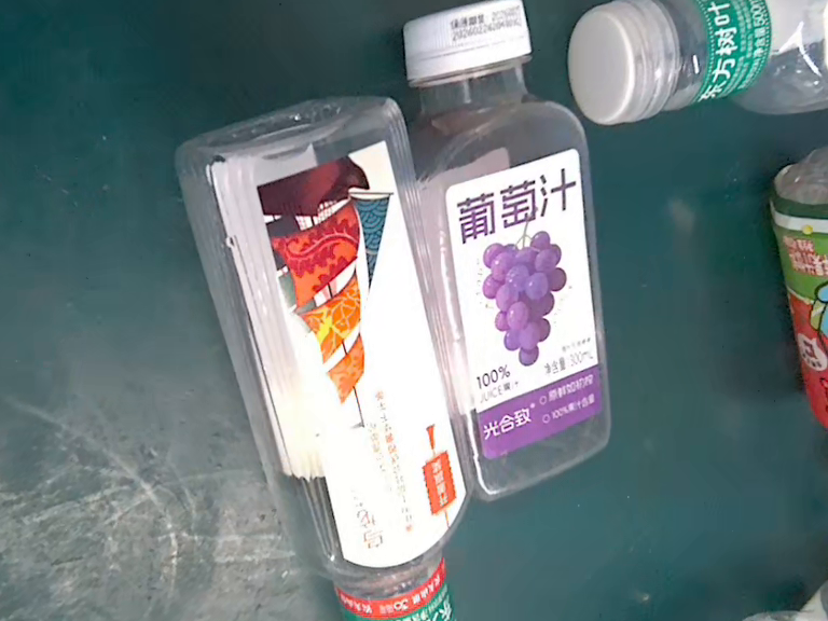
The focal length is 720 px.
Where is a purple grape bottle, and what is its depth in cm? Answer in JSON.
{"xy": [525, 293], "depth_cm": 24.7}
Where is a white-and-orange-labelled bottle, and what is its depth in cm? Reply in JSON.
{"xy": [336, 361], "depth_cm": 19.6}
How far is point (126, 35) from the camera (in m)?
0.22
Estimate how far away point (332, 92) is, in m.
0.25
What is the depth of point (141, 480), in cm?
25.0
